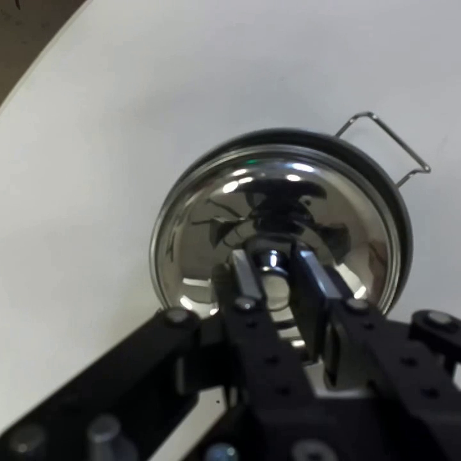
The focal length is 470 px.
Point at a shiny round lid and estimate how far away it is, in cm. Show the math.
Pixel: (276, 191)
Edges: (153, 232), (396, 225)
Apparent size = sqrt((396 - 153)^2 + (232 - 225)^2) = 243 px
Actual size: about 9.2 cm
Distance from the camera = focal length * actual size / apparent size = 470 * 9.2 / 243 = 17.8 cm
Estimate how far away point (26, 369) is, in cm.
26.9
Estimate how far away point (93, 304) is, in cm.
25.0
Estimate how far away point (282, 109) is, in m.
0.209
